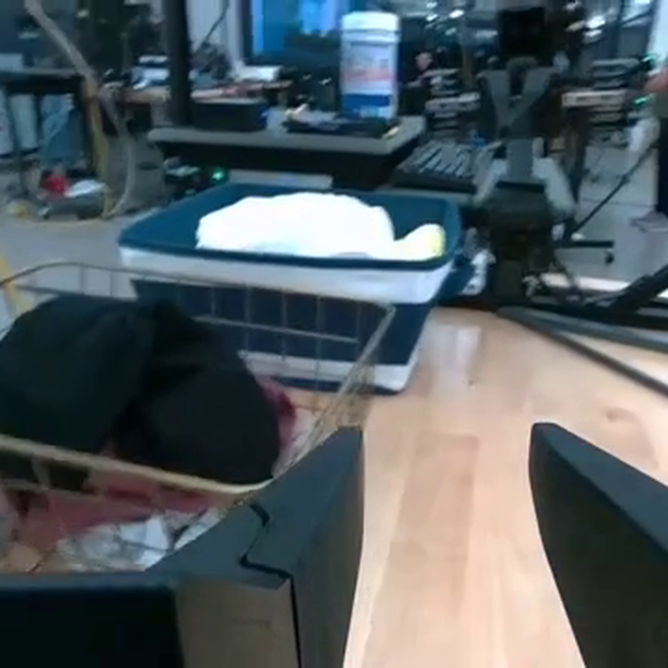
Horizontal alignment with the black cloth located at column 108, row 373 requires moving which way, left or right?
Left for the black cloth located at column 108, row 373.
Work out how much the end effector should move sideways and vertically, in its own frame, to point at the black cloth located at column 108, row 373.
The gripper should go 15.4 cm left and 6.6 cm down.
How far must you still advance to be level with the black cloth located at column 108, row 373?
About 18.6 cm, forward only.
